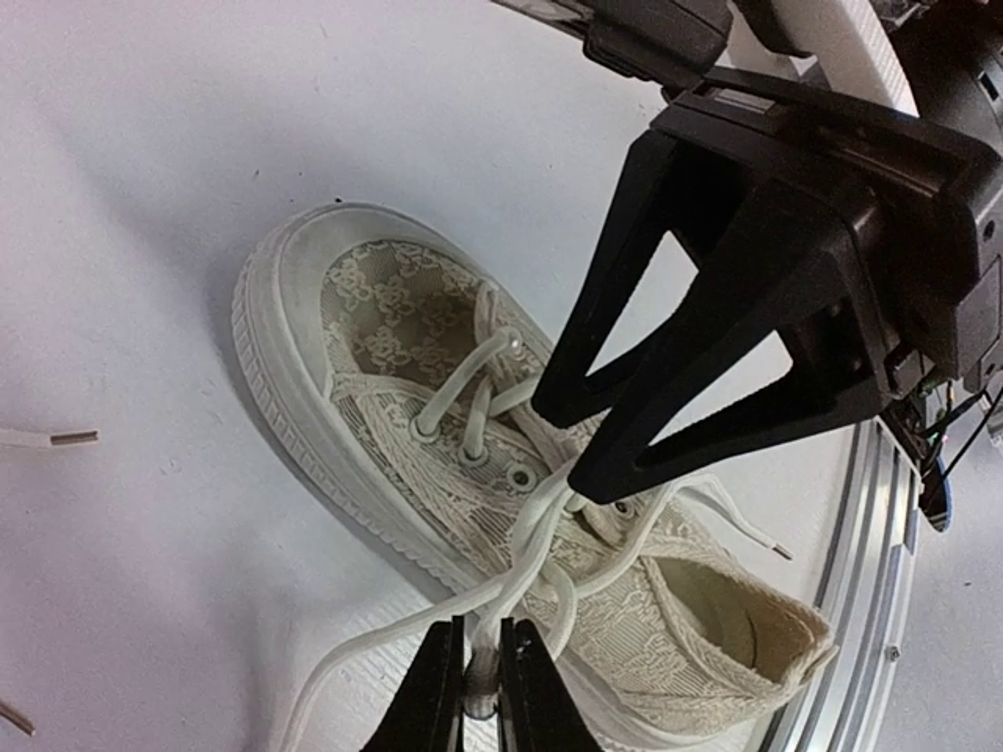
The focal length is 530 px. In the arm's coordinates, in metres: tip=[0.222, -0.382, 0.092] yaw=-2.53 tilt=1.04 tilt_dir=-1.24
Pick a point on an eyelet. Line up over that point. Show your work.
Eyelet: at (521, 477)
Where the gripper would land: (388, 639)
Gap right in the image ≈ 0.025 m
Gap up in the image ≈ 0.046 m
Image right, in the arm's axes = (cos(yaw), sin(yaw)) = (cos(-2.53), sin(-2.53)) = (-0.819, -0.574)
Image up, in the arm's axes = (-sin(yaw), cos(yaw)) = (0.574, -0.819)
Move = gap right × image right + gap up × image up = 0.025 × (-0.819, -0.574) + 0.046 × (0.574, -0.819) = (0.006, -0.052) m
Target = tip + move = (0.222, -0.382) + (0.006, -0.052) = (0.228, -0.434) m
Length of the move = √(0.006² + (-0.052)²) = 0.052 m
Already lined up (within 0.02 m)? 0.052 ≥ 0.02, so no
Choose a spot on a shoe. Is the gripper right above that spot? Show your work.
Shoe: at (384, 408)
Where the gripper would land: (388, 639)
Gap right in the image ≈ -0.015 m
Gap up in the image ≈ 0.063 m
Image right, in the arm's axes = (cos(yaw), sin(yaw)) = (cos(-2.53), sin(-2.53)) = (-0.819, -0.574)
Image up, in the arm's axes = (-sin(yaw), cos(yaw)) = (0.574, -0.819)
Move = gap right × image right + gap up × image up = -0.015 × (-0.819, -0.574) + 0.063 × (0.574, -0.819) = (0.048, -0.043) m
Target = tip + move = (0.222, -0.382) + (0.048, -0.043) = (0.270, -0.425) m
Length of the move = √(0.048² + (-0.043)²) = 0.064 m
Lined up (within 0.02 m)? 0.064 ≥ 0.02, so no
